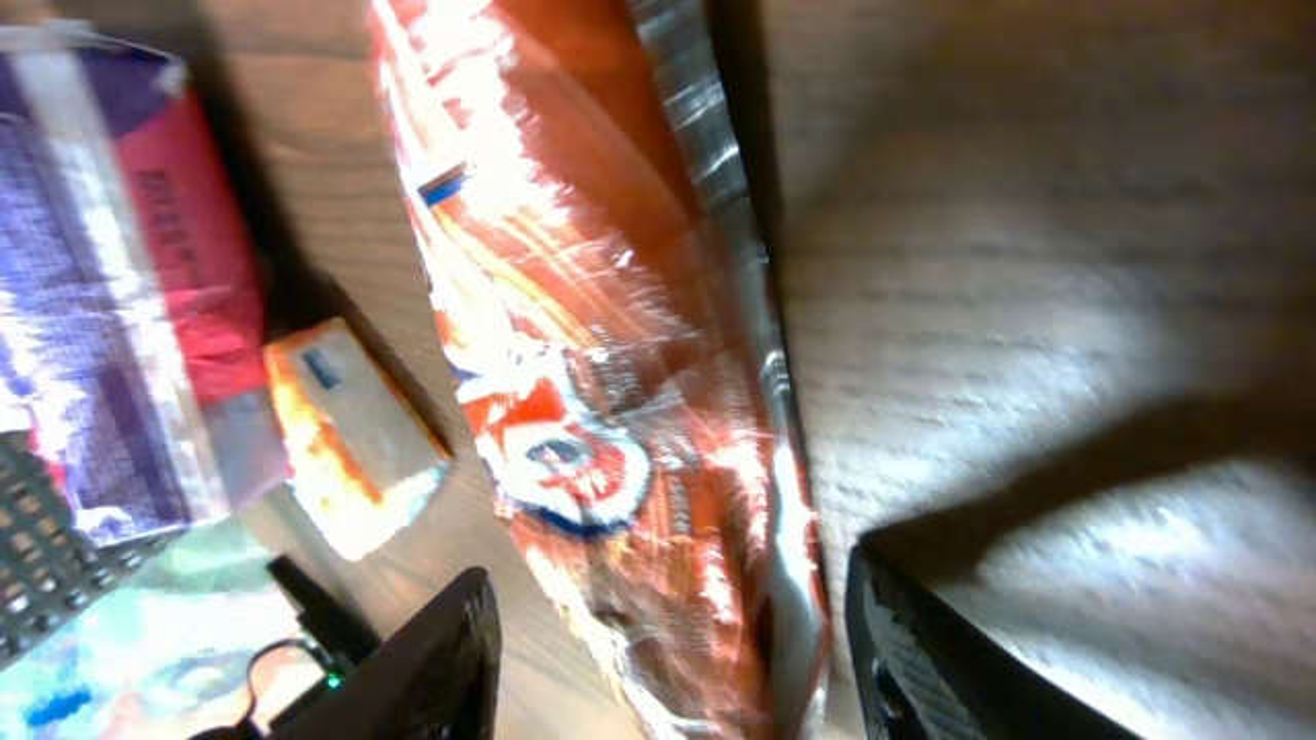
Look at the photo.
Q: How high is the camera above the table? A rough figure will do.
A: 61 mm.
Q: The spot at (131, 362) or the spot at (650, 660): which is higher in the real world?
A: The spot at (131, 362).
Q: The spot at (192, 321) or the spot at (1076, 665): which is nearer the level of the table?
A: The spot at (1076, 665).
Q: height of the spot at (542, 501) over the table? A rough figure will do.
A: 25 mm.
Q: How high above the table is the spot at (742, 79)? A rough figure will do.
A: 0 mm.
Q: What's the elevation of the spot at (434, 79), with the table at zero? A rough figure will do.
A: 19 mm.
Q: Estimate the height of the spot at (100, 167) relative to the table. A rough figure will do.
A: 33 mm.
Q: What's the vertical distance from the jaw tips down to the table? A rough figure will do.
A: 22 mm.
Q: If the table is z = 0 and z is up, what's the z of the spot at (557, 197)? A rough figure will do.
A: 18 mm.
